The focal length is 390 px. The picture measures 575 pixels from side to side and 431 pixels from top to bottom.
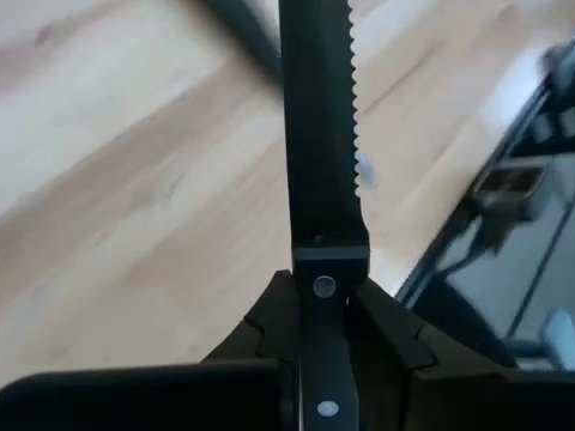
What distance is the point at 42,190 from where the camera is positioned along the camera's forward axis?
0.15 metres

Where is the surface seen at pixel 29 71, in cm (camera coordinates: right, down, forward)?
(-9.6, -5.4, 14.3)

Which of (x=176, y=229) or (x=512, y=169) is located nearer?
(x=176, y=229)

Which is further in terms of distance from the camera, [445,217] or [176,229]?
[445,217]

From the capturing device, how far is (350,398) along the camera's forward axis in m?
0.09

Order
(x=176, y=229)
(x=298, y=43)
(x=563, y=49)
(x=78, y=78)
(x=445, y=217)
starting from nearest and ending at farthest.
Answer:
(x=298, y=43) < (x=78, y=78) < (x=176, y=229) < (x=445, y=217) < (x=563, y=49)

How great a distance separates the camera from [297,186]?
0.09 meters

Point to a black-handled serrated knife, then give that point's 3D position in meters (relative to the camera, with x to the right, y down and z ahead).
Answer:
[319,132], at (0.007, -0.019, 0.088)

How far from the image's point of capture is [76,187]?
0.501ft

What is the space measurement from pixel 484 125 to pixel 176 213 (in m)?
0.29

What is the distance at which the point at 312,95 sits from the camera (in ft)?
0.28

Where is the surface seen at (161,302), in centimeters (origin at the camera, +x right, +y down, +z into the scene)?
(-5.7, 3.9, 17.3)

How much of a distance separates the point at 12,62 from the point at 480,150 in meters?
0.33

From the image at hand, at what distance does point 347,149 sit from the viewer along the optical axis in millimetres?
89

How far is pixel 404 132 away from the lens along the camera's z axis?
0.897ft

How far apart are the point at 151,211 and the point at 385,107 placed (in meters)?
0.17

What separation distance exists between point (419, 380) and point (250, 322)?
34mm

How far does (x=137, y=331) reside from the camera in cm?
16.7
